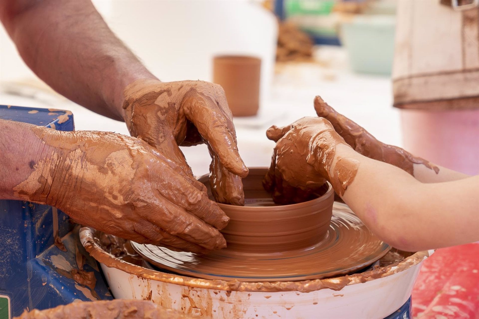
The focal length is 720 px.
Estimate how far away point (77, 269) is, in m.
0.655
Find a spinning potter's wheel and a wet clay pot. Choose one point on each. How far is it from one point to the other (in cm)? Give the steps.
Spinning potter's wheel: at (279, 241), depth ≈ 65.3 cm
Wet clay pot: at (274, 219), depth ≈ 64.7 cm
Offset in the image plane ≈ 2.1 cm
Depth offset = 65.3 - 64.7 = 0.6 cm
Distance = √(offset in the image plane² + depth offset²) = √(2.1² + 0.6²) = 2.2 cm
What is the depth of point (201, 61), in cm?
159.0
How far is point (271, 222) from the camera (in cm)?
64.8
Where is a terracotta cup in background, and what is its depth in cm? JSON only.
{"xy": [239, 82], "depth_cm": 135.3}
